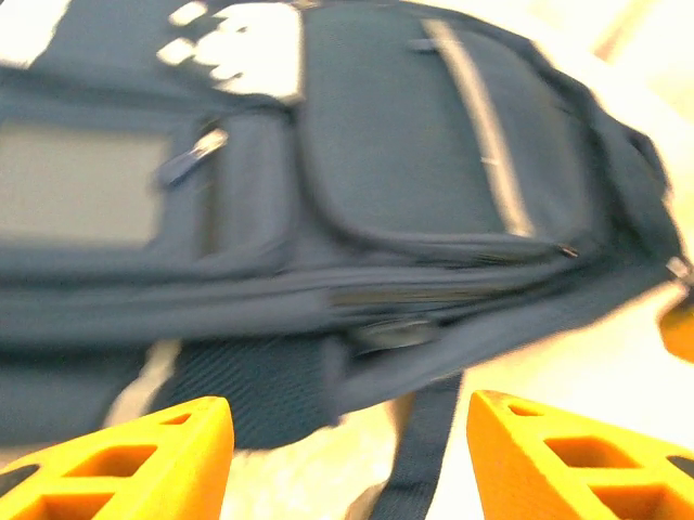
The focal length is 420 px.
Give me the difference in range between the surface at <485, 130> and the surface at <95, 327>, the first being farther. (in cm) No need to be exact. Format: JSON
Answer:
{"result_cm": 9}
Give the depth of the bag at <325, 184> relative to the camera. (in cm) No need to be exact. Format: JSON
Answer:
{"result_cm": 22}
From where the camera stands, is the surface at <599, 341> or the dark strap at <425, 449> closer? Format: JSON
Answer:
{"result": "dark strap at <425, 449>"}
